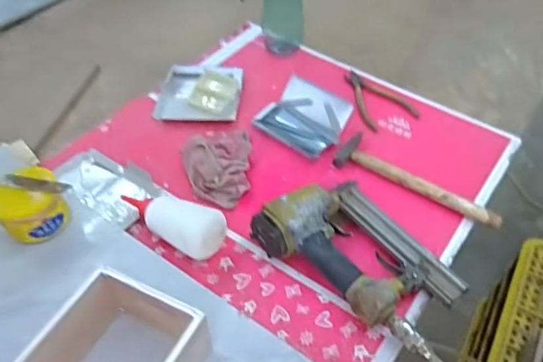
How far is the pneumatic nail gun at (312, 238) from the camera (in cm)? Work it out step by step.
Edge pixels: (317, 184), (449, 305)
Actual span across the view ≈ 22.1 cm
Span in pixels = sqrt((449 - 317)^2 + (305 - 184)^2) = 179 px
Focal length ≈ 490 px
Distance = focal length * actual span / span in pixels = 490 * 22.1 / 179 = 60.5 cm
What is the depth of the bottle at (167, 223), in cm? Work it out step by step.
Edge pixels: (121, 199), (227, 229)
Actual span across the view ≈ 14.3 cm
Span in pixels = sqrt((227 - 121)^2 + (229 - 199)^2) = 110 px
Distance = focal length * actual span / span in pixels = 490 * 14.3 / 110 = 63.7 cm
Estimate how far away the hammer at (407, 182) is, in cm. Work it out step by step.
Edge pixels: (335, 153), (502, 217)
Actual span across the view ≈ 26.0 cm
Span in pixels = sqrt((502 - 335)^2 + (217 - 153)^2) = 179 px
Distance = focal length * actual span / span in pixels = 490 * 26.0 / 179 = 71.2 cm
